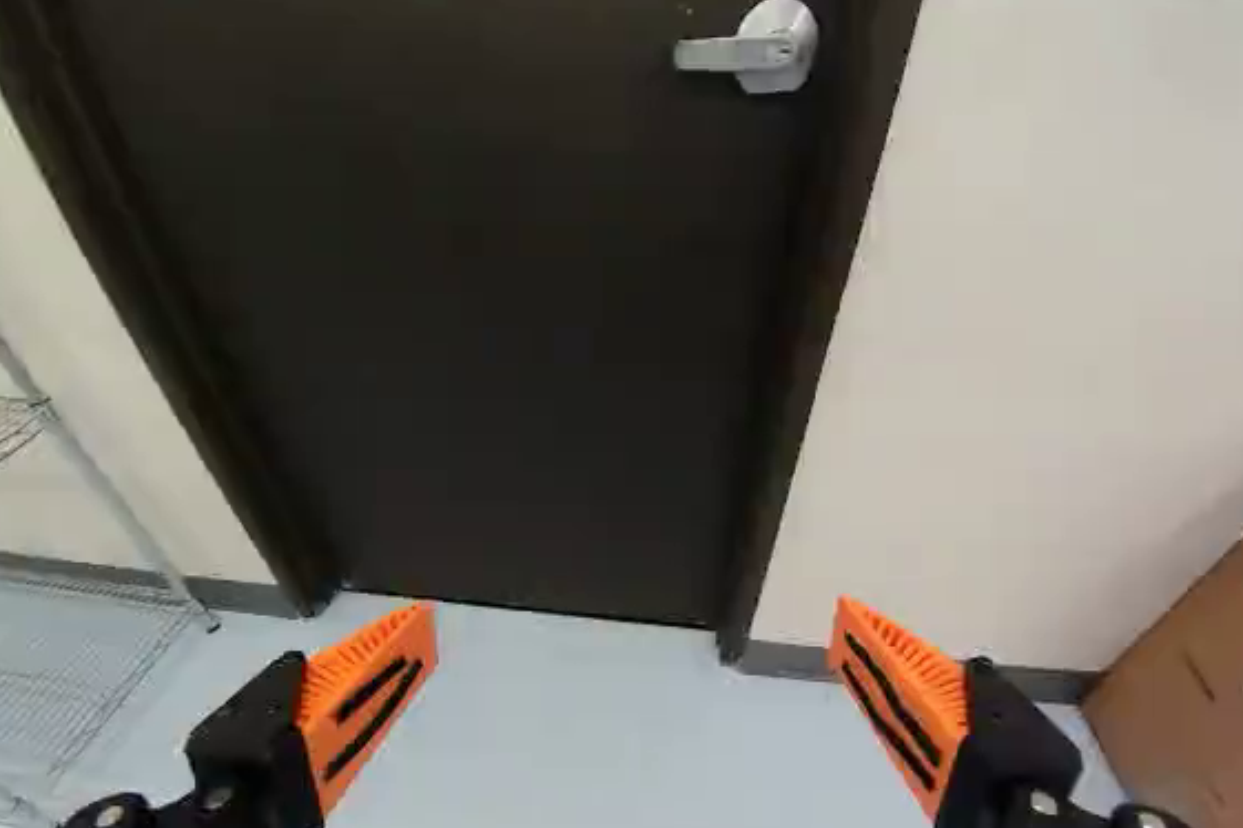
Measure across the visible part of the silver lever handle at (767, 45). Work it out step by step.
Physical size ≈ 14.3 cm
Endpoints: (676, 45), (818, 45)
Apparent size = 818 − 676 = 142 px
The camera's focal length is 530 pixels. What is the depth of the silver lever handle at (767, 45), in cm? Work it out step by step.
Distance from the camera = focal length × physical size / apparent size = 530 × 14.3 / 142 = 53.4 cm
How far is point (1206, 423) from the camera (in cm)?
66.6
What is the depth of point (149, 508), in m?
1.03
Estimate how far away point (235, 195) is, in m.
0.71
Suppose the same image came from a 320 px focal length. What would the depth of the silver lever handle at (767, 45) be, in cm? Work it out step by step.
Distance from the camera = focal length × physical size / apparent size = 320 × 14.3 / 142 = 32.2 cm
